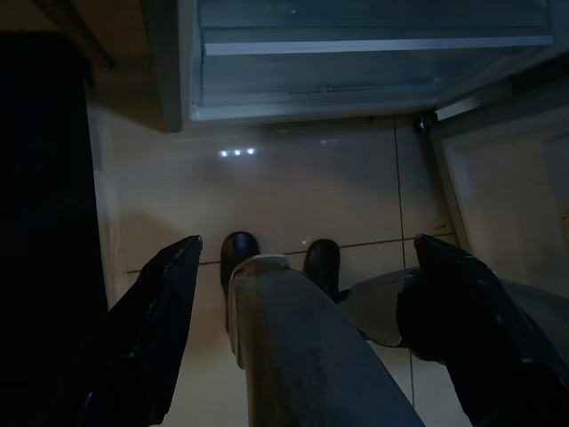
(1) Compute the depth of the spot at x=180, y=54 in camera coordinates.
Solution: The depth is 31.8 centimeters.
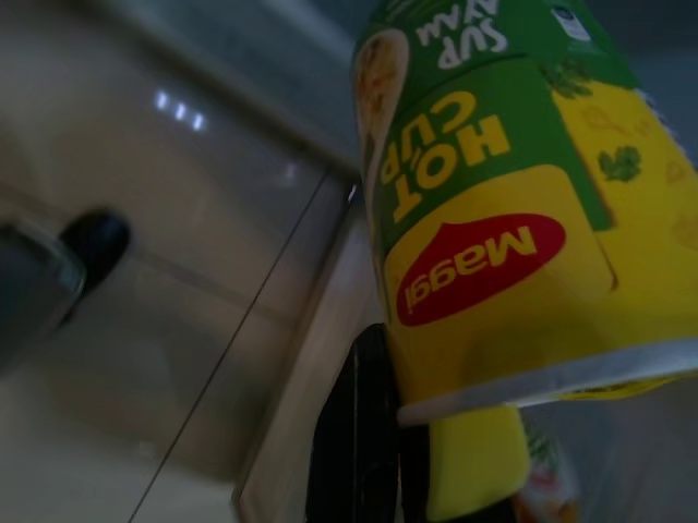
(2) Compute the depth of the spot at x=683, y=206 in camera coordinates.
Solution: The depth is 6.9 centimeters.
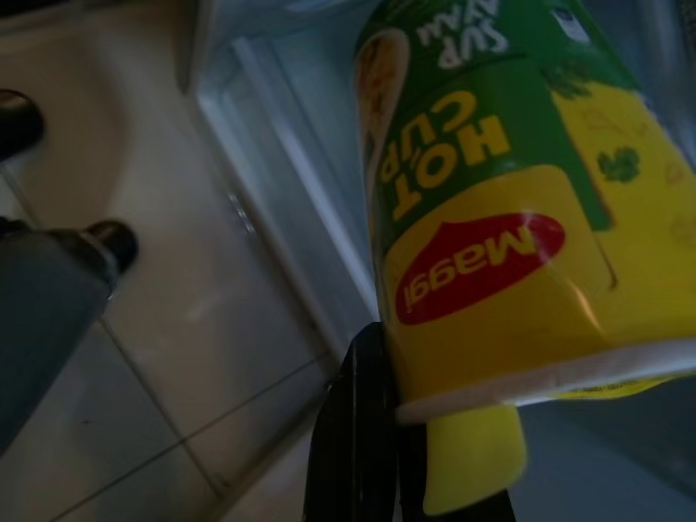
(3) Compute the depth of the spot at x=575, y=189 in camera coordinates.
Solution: The depth is 6.3 centimeters.
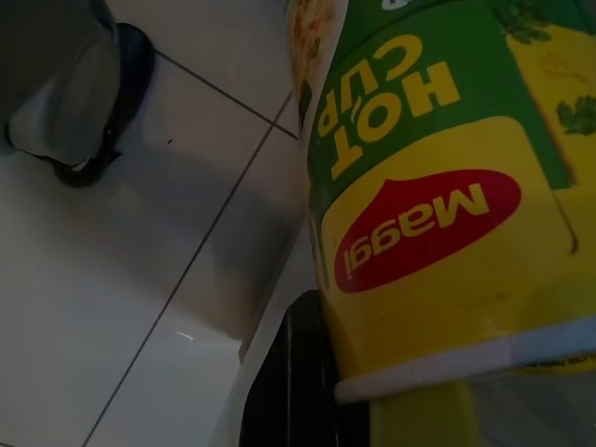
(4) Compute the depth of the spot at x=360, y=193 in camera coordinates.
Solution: The depth is 7.8 centimeters.
